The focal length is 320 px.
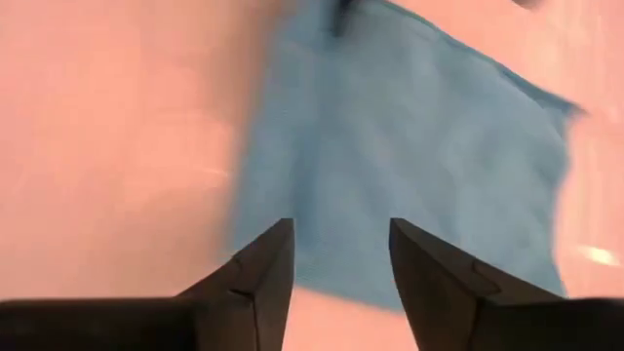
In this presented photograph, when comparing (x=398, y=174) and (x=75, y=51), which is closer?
(x=75, y=51)

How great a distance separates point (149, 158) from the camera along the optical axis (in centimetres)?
16.6

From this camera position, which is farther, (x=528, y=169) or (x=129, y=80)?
(x=528, y=169)

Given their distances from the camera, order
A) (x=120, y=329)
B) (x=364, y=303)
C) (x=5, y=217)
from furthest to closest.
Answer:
1. (x=364, y=303)
2. (x=5, y=217)
3. (x=120, y=329)

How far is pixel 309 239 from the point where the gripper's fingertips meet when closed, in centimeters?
8.8

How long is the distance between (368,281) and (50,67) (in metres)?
0.213

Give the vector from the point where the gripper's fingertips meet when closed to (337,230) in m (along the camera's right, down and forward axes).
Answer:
(0.005, 0.016, 0.092)

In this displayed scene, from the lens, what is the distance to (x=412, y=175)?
0.737ft

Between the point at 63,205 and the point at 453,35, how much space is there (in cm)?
28.1

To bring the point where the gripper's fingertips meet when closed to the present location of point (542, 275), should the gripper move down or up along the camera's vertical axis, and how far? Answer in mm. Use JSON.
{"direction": "down", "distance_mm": 65}

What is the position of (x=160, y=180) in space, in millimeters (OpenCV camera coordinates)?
(-82, 2, 167)

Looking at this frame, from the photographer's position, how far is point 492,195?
0.251 m

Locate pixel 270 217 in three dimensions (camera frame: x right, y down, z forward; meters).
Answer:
(-0.026, 0.024, 0.187)

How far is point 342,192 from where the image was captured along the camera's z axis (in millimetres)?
204

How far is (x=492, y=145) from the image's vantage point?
0.837 feet

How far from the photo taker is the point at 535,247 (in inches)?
10.38

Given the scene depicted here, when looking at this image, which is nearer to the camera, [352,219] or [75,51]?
[75,51]

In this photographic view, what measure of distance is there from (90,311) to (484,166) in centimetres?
27.0

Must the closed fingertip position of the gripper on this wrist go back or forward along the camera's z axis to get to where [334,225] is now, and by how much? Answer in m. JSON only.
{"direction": "forward", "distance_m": 0.091}

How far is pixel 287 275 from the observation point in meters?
0.090

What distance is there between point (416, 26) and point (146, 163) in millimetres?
208

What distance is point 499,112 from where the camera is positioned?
26.1 centimetres

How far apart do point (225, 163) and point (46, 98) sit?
0.090 meters

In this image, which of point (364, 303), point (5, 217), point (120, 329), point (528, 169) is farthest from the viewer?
point (528, 169)

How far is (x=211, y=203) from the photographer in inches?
6.90

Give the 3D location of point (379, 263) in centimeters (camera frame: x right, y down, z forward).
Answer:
(4.4, 5.8, 21.1)

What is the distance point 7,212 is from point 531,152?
35.6 centimetres
